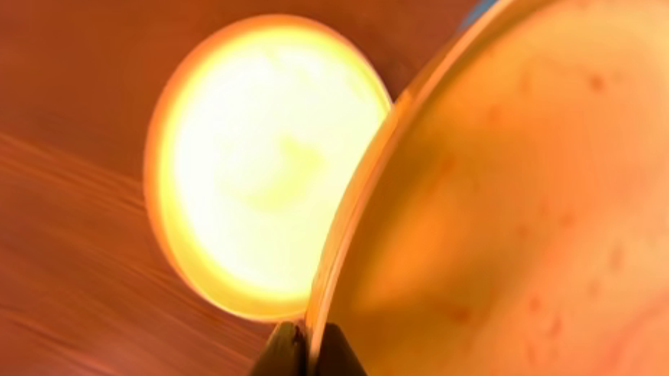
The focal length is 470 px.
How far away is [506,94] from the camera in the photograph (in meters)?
0.107

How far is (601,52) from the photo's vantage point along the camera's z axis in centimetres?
11.3

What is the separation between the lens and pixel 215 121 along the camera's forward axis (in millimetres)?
339

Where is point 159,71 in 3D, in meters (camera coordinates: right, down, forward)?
(-0.148, -0.099, 0.386)

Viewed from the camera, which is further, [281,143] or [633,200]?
[281,143]

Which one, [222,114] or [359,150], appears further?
[222,114]

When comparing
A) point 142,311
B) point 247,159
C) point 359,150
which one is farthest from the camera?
point 142,311

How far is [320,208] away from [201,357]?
0.156 meters

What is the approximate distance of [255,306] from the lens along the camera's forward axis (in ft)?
1.021

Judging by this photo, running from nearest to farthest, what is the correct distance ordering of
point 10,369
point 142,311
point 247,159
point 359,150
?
point 359,150, point 247,159, point 142,311, point 10,369

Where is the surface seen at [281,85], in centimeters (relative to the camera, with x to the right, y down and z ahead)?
(-3.6, -6.9, 31.5)

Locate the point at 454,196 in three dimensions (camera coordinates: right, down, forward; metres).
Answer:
(0.027, 0.002, 0.107)

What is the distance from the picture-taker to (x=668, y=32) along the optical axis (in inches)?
4.64

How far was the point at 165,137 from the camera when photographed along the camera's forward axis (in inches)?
13.57

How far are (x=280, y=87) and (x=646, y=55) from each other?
0.757 feet

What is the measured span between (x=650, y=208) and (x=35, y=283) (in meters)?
0.509

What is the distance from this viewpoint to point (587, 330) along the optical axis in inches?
5.01

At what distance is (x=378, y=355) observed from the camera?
107mm

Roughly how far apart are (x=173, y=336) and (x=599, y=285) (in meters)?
0.321

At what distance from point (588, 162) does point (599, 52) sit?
2.6 cm

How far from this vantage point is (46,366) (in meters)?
0.436

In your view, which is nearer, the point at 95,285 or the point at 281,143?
the point at 281,143
